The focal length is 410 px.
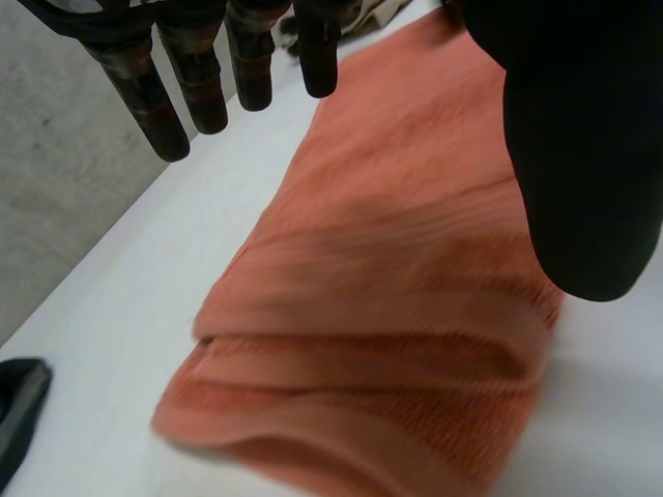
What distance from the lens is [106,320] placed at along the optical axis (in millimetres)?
392

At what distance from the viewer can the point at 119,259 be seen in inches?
19.86

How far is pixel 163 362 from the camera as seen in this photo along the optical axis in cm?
28.2

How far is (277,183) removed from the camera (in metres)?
0.38

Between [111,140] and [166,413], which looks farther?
[111,140]

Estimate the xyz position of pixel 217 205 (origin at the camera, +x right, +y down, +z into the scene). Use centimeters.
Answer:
(-12.1, -4.9, 42.8)

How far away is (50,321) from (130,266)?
0.15 meters

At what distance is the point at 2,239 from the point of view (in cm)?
56.4

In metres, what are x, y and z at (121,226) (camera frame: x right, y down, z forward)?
(-0.328, -0.040, 0.629)

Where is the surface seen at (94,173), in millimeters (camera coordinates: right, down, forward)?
(-382, -126, 649)

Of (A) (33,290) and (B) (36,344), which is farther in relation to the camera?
(A) (33,290)

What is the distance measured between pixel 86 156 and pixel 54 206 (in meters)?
0.09

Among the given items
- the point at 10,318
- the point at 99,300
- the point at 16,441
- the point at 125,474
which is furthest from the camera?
the point at 10,318

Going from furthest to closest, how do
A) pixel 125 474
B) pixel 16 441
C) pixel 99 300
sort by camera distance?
pixel 99 300 > pixel 16 441 > pixel 125 474

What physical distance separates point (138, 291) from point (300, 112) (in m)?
0.27

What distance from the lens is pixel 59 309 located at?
0.52 meters

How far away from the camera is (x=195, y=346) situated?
0.872ft

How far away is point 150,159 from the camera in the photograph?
2.341ft

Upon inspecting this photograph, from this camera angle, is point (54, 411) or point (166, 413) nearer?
point (166, 413)

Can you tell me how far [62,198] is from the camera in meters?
0.62

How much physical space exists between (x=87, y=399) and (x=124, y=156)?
1.618 ft

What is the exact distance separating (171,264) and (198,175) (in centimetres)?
20.8

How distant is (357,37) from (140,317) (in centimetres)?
45.1
